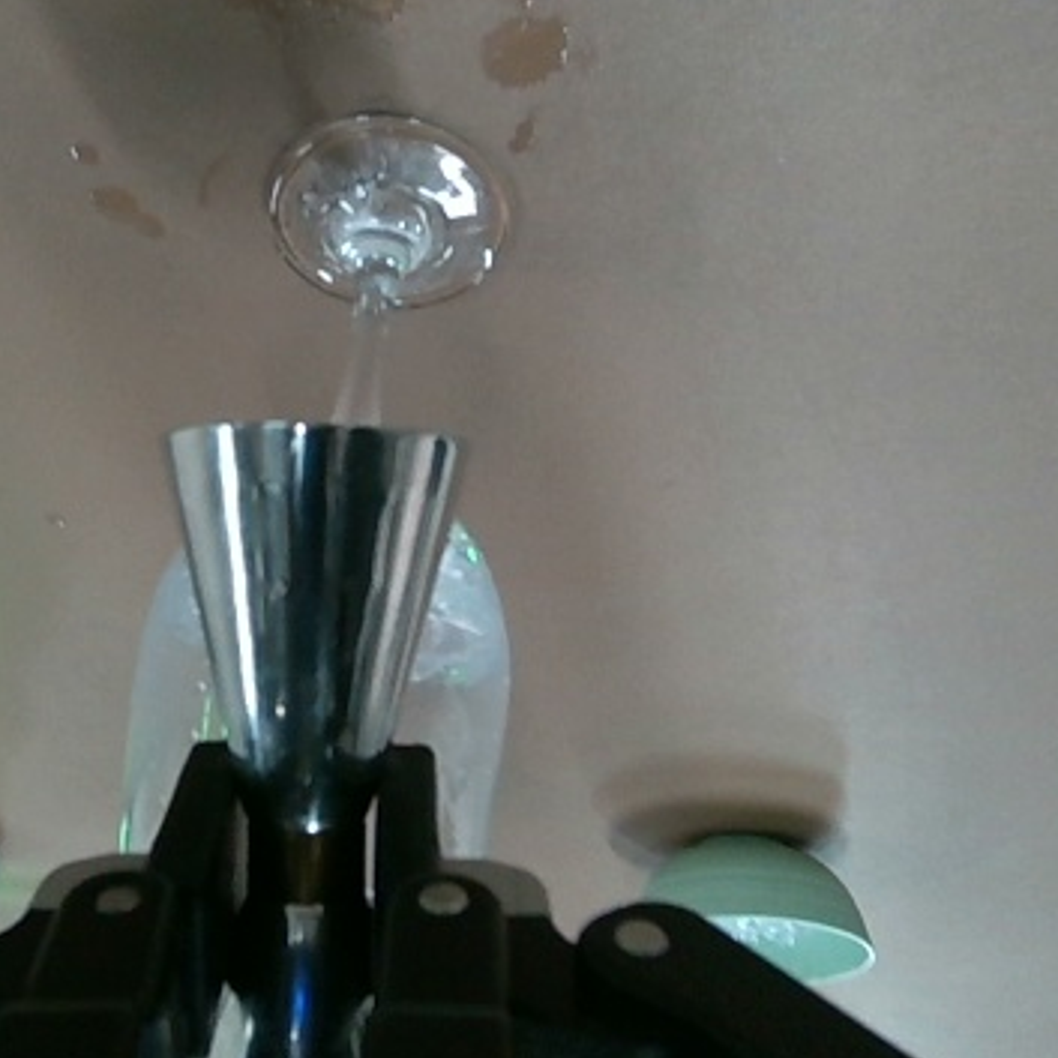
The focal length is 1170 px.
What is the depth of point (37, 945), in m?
0.117
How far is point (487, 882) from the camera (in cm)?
12.4
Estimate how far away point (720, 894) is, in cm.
63.3
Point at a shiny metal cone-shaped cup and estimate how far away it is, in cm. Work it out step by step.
Position in the image: (316, 523)
Endpoints: (314, 424), (314, 831)
Size in pixels = 831 - 424 = 407 px
Real size ≈ 4.9 cm
Distance from the camera = focal length · real size / size in pixels = 1170 · 4.9 / 407 = 14.1 cm
